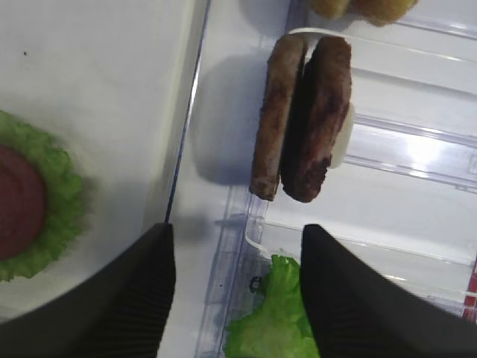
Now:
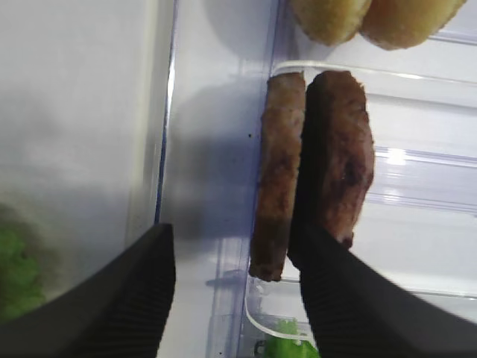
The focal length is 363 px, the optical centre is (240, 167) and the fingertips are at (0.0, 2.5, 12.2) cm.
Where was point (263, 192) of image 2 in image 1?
[263, 115]
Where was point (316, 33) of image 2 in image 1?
[319, 5]
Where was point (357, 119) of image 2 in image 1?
[340, 65]
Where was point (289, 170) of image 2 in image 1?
[284, 97]
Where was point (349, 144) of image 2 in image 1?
[332, 82]
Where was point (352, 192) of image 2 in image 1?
[331, 119]
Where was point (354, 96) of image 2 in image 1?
[341, 50]
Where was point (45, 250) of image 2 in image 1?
[87, 178]
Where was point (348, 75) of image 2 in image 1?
[341, 39]
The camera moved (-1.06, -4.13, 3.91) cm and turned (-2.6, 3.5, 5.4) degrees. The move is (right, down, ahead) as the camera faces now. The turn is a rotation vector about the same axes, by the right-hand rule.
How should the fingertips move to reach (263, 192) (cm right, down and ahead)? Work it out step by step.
Match in image 1: (263, 115)
Lens distortion: small
Corrected for the turn = (263, 115) rotated by (2.6, -3.5, -5.4) degrees = (235, 97)
Disparity in y = 97 - 192 = -95 px
Pixels from centre = 97 - 167 = -70 px
Depth = (focal length * move down - pixels from centre * move ahead) / disparity = (363 * (-4.13) - (-70) * 3.91) / (-95) = (-1499.19 - (-273.7)) / (-95) = -1225.49 / (-95) = 12.9 cm
Right of the camera = (x - centre x) * depth / focal length = (263 - 240) * 12.9 / 363 = 0.8 cm
Down from the camera = (y - centre y) * depth / focal length = (192 - 167) * 12.9 / 363 = 0.9 cm
Offset = (right, down, depth) - fingertips = (0.8, 0.9, 12.9) - (0.0, 2.5, 12.2) = (0.8, -1.6, 0.7) cm
Is that point where the fingertips would close? maybe
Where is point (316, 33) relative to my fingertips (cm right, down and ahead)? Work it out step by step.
Match in image 1: (319, 5)
Lens distortion: small
Corrected for the turn = (319, 5) rotated by (2.6, -3.5, -5.4) degrees = (281, -19)
Disparity in y = -19 - 33 = -52 px
Pixels from centre = -19 - 167 = -186 px
Depth = (focal length * move down - pixels from centre * move ahead) / disparity = (363 * (-4.13) - (-186) * 3.91) / (-52) = (-1499.19 - (-727.26)) / (-52) = -771.93 / (-52) = 14.8 cm
Right of the camera = (x - centre x) * depth / focal length = (316 - 240) * 14.8 / 363 = 3.1 cm
Down from the camera = (y - centre y) * depth / focal length = (33 - 167) * 14.8 / 363 = -5.5 cm
Offset = (right, down, depth) - fingertips = (3.1, -5.5, 14.8) - (0.0, 2.5, 12.2) = (3.1, -8.0, 2.6) cm
Is that point where the fingertips would close? no
